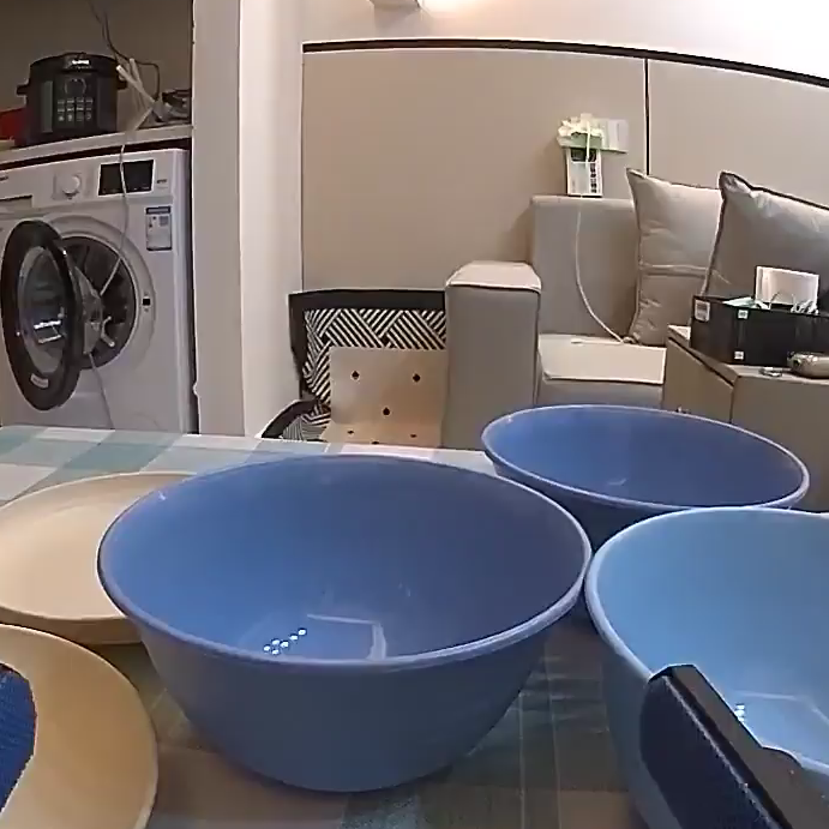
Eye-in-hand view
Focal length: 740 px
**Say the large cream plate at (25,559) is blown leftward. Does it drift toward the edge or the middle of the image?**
the edge

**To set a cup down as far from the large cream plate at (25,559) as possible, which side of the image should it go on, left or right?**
right

